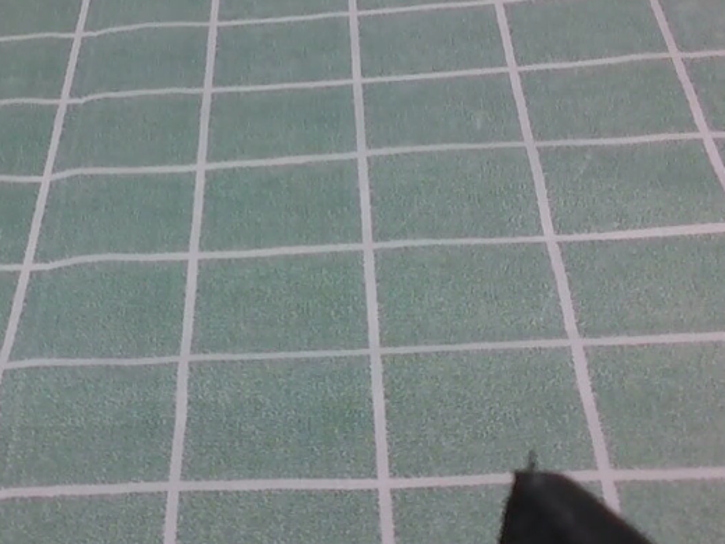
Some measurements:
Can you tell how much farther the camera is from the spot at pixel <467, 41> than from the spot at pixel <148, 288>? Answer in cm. 7.9 cm
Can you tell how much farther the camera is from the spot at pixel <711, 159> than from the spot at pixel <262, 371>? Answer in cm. 5.3 cm
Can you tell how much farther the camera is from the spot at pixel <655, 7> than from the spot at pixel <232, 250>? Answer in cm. 7.8 cm
